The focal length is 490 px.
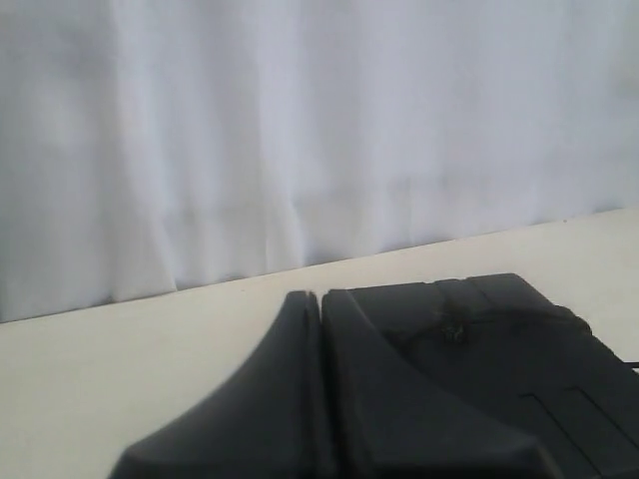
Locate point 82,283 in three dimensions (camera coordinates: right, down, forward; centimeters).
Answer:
(-29.7, 8.4, 62.7)

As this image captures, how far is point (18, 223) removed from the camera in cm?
57.1

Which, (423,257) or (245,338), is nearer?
(245,338)

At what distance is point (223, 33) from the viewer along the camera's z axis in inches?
22.36

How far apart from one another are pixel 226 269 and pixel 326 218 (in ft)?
0.538

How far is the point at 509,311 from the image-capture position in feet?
1.460

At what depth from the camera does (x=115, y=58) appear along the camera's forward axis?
0.534 metres

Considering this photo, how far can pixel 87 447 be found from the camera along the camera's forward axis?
411 mm

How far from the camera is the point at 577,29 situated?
73.9 centimetres

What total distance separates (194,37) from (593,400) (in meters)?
0.517

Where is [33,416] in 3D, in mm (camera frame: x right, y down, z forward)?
(-258, 181, 451)

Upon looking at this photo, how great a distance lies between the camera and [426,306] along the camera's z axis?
18.33 inches

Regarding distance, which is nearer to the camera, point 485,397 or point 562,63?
point 485,397

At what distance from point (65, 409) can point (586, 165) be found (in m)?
0.850

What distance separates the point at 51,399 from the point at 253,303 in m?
0.242

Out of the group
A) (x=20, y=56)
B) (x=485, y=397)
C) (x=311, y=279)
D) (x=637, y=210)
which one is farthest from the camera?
(x=637, y=210)

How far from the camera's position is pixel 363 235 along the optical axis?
76.0 cm

